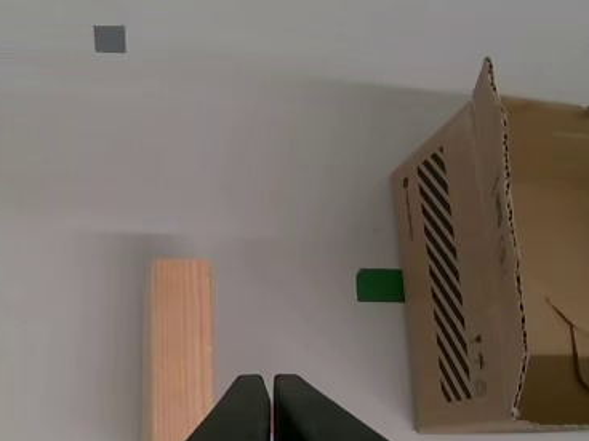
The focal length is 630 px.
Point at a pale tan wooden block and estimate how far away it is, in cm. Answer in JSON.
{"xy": [181, 312], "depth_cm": 36.1}
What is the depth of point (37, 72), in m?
0.44
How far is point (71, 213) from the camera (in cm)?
42.0
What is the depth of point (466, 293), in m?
0.38
